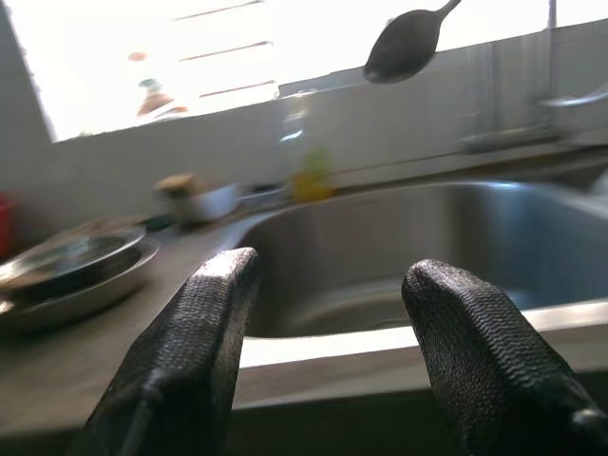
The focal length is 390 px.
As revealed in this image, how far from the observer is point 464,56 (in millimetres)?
686

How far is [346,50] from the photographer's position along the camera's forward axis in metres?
0.75

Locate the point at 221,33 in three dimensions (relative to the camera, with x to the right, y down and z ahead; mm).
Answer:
(-181, -416, 832)

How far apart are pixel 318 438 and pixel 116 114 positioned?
2.906 ft

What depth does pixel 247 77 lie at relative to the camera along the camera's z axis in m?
0.84

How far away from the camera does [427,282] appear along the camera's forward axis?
0.295 ft

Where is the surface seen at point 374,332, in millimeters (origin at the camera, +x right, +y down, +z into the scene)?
(47, 72, 263)

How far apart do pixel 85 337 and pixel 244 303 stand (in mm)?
320

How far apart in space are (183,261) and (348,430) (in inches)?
13.30

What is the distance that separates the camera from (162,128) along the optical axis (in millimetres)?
744

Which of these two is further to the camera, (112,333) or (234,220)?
(234,220)

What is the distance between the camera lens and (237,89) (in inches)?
33.43

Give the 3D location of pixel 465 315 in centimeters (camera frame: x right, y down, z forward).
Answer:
(3.0, 1.7, 7.2)

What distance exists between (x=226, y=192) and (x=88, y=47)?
0.52 metres

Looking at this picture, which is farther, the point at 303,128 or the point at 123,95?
the point at 123,95

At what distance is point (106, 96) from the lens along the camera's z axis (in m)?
0.87

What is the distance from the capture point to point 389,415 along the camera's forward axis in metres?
0.21

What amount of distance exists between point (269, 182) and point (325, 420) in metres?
0.57

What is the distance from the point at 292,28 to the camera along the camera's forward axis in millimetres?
755

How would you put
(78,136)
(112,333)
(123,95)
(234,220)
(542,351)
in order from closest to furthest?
(542,351)
(112,333)
(234,220)
(78,136)
(123,95)

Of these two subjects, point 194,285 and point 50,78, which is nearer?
point 194,285

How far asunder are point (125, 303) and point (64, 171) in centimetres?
53.3

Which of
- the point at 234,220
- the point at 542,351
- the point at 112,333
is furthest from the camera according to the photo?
the point at 234,220
